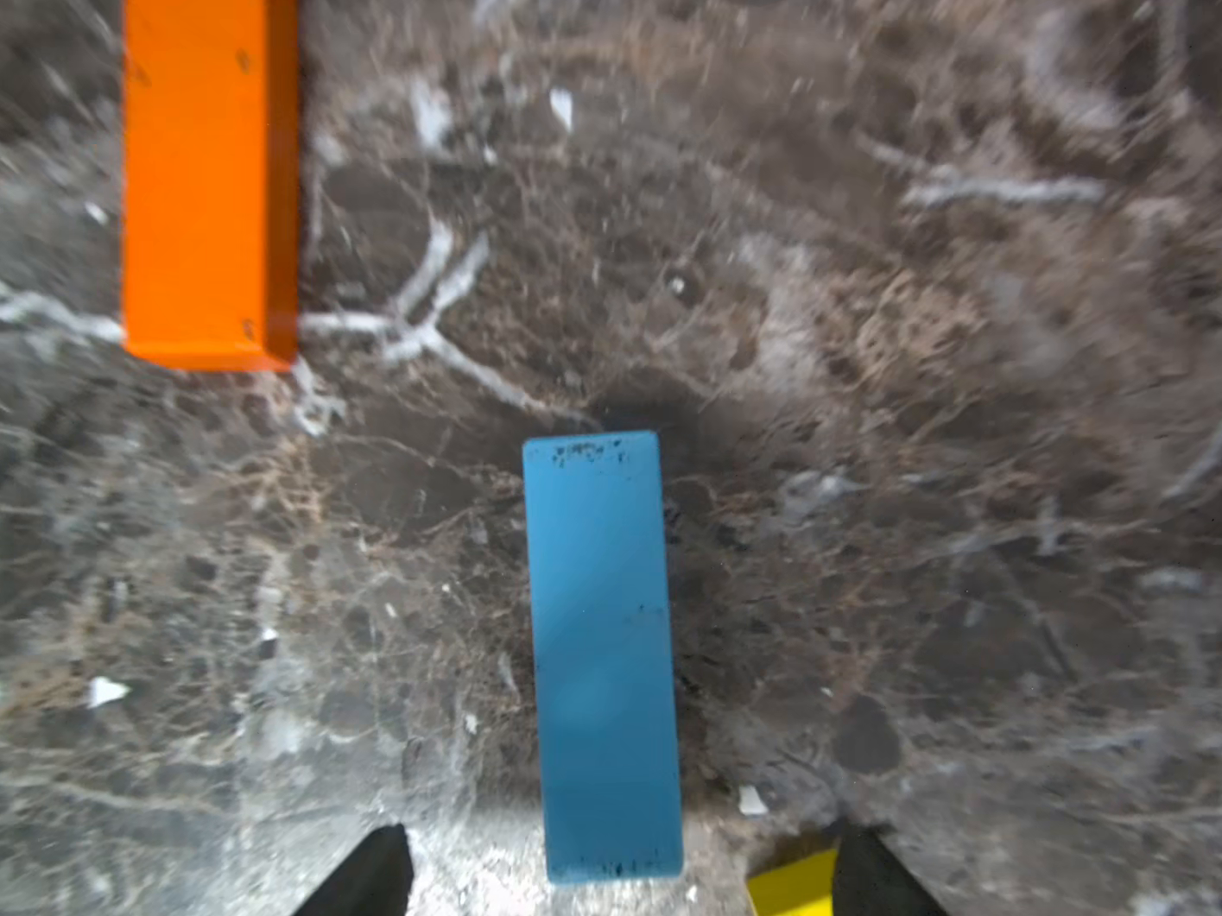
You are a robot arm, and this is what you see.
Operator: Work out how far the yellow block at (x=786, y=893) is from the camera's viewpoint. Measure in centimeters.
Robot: It's about 12.7 centimeters away.
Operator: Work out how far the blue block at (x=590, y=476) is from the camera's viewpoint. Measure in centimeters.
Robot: It's about 12.0 centimeters away.
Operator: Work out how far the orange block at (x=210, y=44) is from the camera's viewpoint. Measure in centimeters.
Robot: It's about 12.0 centimeters away.
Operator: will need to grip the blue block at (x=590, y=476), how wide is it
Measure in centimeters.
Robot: Somewhere near 2.8 centimeters.
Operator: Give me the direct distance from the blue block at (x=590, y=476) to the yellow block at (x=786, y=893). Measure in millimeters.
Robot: That's roughly 95 millimeters.
